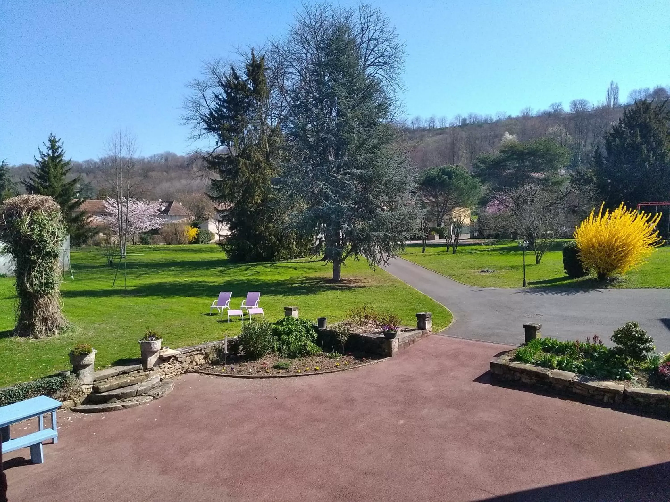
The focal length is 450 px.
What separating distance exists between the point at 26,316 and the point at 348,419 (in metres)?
8.59

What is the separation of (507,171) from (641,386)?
5113 cm

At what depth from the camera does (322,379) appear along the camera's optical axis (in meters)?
9.02

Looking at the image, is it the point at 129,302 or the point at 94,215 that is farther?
the point at 94,215

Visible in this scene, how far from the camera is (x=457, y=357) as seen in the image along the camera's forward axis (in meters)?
10.1

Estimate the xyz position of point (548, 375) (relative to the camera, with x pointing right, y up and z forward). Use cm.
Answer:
(377, -219, 794)

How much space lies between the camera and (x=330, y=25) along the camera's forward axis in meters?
21.1

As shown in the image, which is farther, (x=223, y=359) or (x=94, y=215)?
(x=94, y=215)

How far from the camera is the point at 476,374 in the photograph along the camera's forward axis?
8.98 metres

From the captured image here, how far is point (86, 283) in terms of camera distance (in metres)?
21.0

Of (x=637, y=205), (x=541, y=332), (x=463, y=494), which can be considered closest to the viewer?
(x=463, y=494)

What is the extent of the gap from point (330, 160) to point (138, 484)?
16907 mm

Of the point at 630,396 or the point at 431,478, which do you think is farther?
the point at 630,396

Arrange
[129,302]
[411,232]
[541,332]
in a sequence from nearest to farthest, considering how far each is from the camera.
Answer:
[541,332] < [129,302] < [411,232]

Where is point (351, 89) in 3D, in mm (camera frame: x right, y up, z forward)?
(747, 7366, 20531)

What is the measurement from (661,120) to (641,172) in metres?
6.76

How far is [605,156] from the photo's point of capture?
145ft

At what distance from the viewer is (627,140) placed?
39688mm

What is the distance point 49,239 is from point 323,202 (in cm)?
1169

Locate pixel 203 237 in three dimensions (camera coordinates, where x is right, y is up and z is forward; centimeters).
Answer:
(-1566, 156, 5384)

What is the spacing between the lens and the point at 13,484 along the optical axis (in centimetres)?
559

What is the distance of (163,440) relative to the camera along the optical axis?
6.63 m

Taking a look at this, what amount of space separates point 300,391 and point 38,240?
7.34 meters
